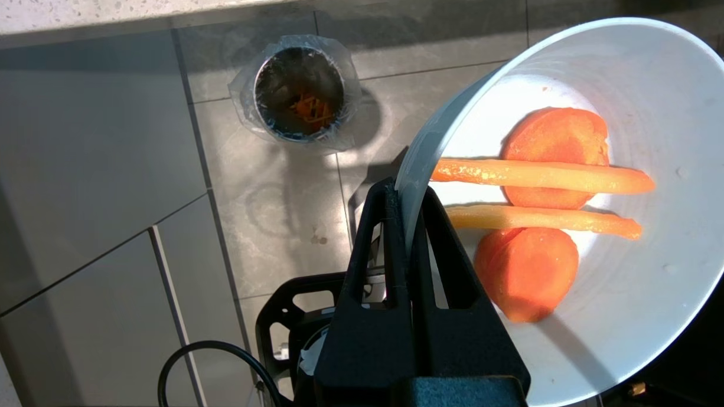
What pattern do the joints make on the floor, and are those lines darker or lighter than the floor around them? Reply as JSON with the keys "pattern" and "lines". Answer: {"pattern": "tile grid", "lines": "darker"}
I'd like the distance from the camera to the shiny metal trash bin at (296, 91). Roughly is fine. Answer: approximately 967 mm
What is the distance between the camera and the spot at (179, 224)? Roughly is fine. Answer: approximately 824 mm
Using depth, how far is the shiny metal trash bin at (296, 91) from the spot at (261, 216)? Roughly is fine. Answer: approximately 389 mm
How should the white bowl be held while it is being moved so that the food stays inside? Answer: Firmly by the rim, kept level
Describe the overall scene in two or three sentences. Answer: A black gripper is at the rim of a white bowl holding orange slices and strips that look like carrot. Below is a tiled floor with a round, open bin lined with a clear plastic bag. Strong light casts shadows across the floor and the grey panels on the left.
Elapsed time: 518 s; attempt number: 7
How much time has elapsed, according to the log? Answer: 518 s
